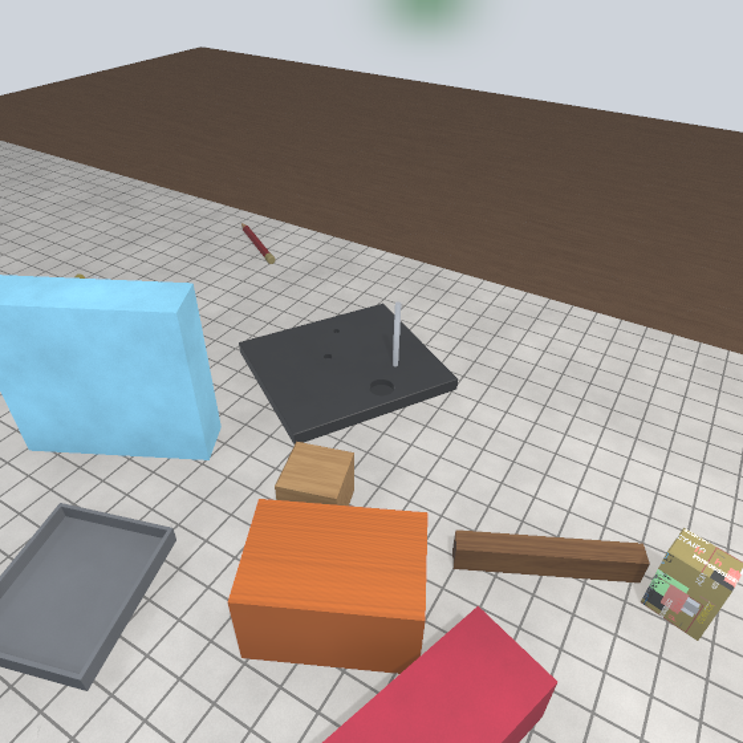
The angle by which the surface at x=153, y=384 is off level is 90 degrees.
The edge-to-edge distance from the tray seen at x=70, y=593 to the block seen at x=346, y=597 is 6.0 centimetres.
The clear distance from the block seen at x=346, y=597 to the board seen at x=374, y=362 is 9.5 centimetres.
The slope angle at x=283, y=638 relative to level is 90 degrees.
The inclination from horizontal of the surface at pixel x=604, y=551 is 0 degrees.
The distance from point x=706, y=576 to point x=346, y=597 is 18.5 centimetres.
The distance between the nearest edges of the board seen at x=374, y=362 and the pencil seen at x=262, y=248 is 13.9 centimetres.
